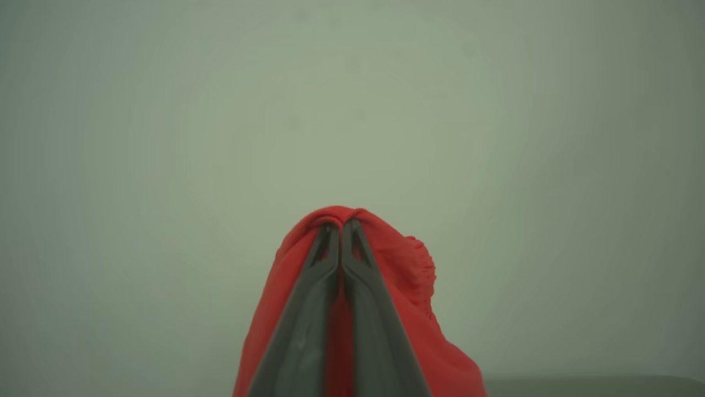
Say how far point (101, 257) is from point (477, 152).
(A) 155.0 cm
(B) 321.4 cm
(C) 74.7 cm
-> C
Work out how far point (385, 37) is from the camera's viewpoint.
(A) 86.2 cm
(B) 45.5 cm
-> B
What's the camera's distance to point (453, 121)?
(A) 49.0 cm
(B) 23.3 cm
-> A
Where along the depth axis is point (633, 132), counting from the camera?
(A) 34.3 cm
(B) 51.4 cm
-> B
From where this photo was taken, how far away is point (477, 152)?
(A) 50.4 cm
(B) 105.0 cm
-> A
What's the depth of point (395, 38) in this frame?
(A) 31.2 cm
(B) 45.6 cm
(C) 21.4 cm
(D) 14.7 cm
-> B
